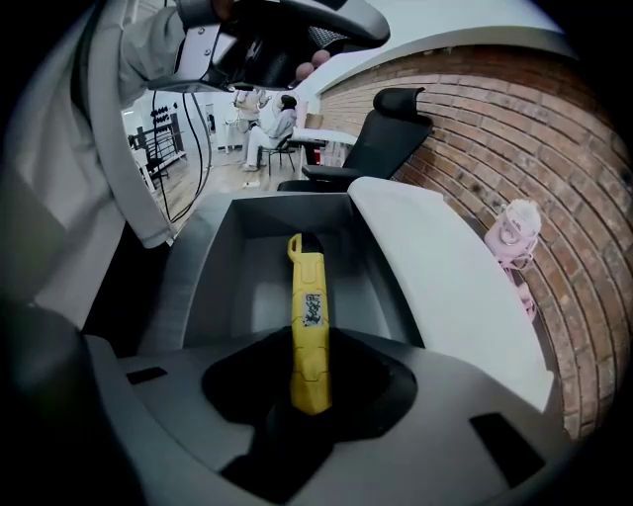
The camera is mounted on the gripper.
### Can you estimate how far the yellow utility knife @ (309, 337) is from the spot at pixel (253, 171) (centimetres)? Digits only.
266.7

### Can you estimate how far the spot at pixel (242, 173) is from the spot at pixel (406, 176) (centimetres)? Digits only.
230.3

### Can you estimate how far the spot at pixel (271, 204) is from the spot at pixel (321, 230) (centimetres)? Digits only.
6.7

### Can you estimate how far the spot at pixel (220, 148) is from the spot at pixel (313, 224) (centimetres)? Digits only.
452.6

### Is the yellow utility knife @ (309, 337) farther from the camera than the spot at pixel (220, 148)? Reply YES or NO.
NO

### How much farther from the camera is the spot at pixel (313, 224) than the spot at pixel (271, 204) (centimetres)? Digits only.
2.9

